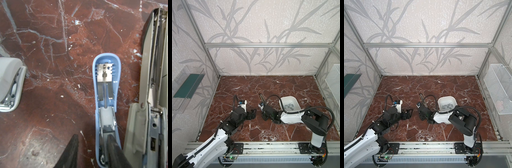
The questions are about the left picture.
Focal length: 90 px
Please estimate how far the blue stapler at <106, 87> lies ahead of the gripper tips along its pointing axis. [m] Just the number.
0.030
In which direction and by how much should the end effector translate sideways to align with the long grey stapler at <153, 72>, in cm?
right 7.5
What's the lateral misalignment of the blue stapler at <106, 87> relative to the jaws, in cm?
right 1.7
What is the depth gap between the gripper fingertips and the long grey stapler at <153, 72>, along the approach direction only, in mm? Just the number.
42
